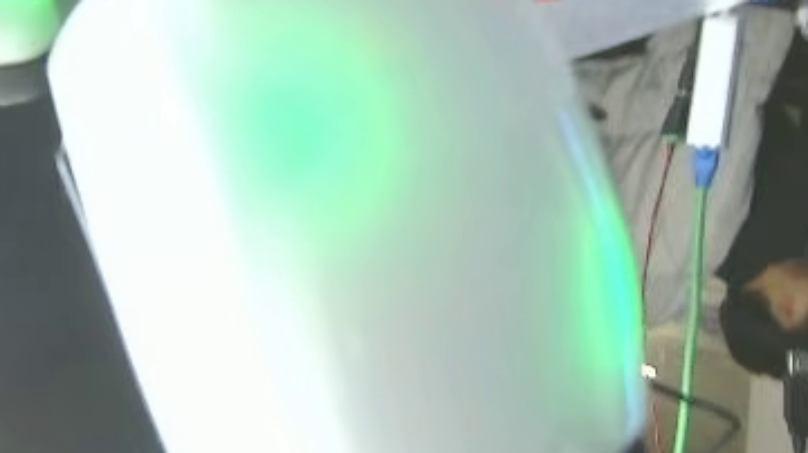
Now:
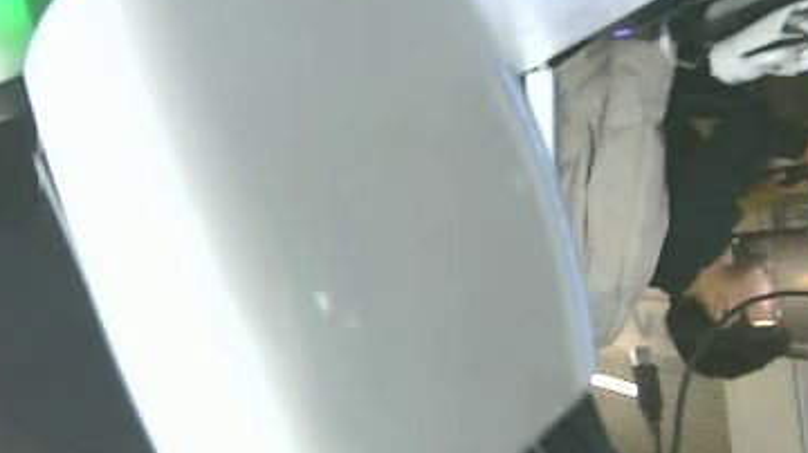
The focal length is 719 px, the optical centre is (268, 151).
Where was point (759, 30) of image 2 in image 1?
out of view
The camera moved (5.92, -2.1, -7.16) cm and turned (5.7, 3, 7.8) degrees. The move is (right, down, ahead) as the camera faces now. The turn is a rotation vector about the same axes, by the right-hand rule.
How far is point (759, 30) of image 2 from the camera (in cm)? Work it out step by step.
In image 1: out of view, so can't triangulate
Depth by eye: about 106.8 cm
